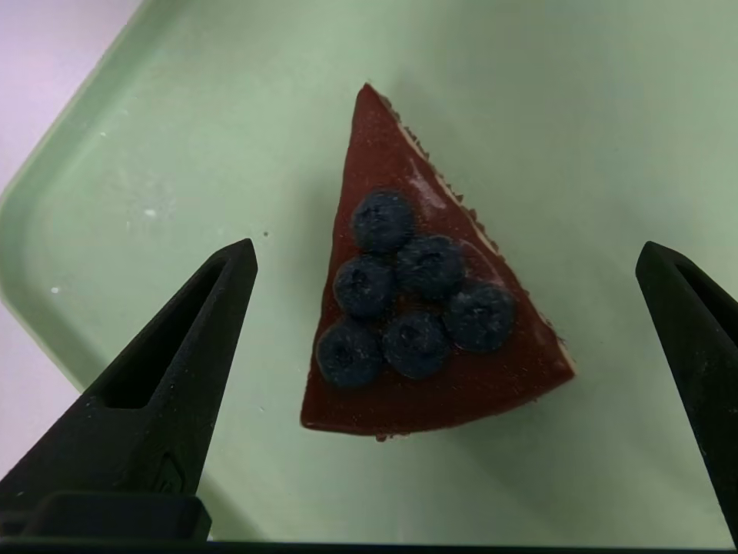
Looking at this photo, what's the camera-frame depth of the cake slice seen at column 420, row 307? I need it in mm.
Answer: 117 millimetres.
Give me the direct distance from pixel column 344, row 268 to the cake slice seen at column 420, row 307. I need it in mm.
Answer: 21 millimetres.
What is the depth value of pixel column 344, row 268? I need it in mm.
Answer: 123 millimetres.
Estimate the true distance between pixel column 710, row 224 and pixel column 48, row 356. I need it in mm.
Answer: 238 millimetres.
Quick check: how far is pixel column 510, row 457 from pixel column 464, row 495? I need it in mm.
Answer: 19 millimetres.
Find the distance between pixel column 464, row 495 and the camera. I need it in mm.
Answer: 158 millimetres.
